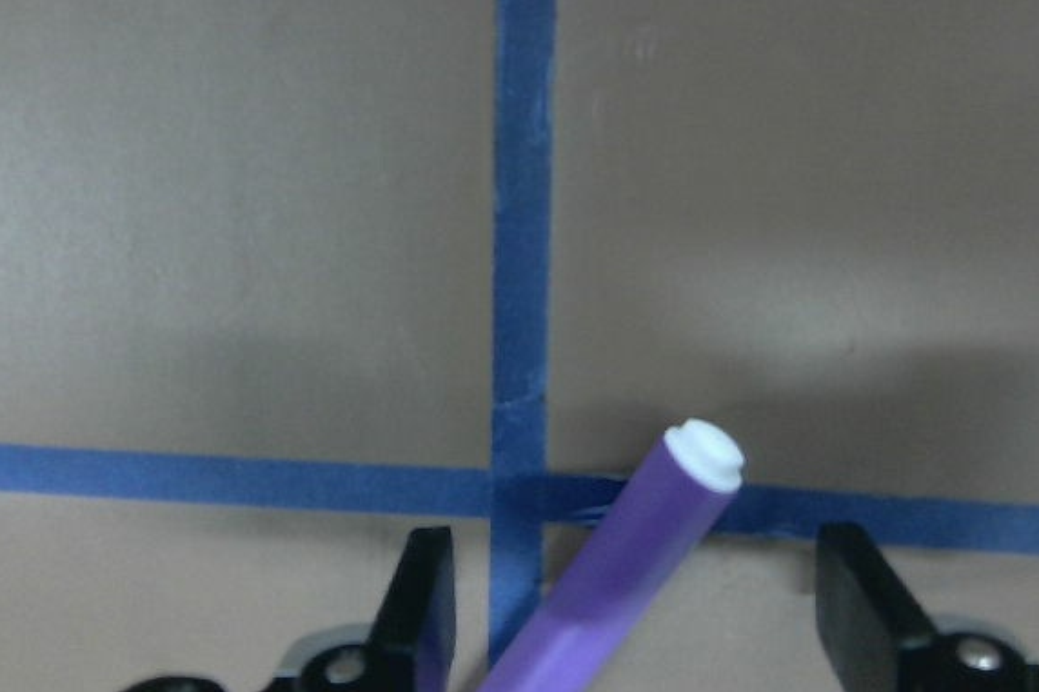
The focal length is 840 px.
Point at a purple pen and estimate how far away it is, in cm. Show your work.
Position in the image: (685, 480)
Edge pixels: (583, 548), (650, 599)
Apparent span = sqrt((650 - 583)^2 + (599 - 548)^2) = 84 px
Physical span ≈ 1.4 cm
Depth = focal length * physical span / apparent span = 840 * 1.4 / 84 = 14.0 cm
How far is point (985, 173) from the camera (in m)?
0.14
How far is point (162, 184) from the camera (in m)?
0.15
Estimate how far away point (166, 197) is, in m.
0.15
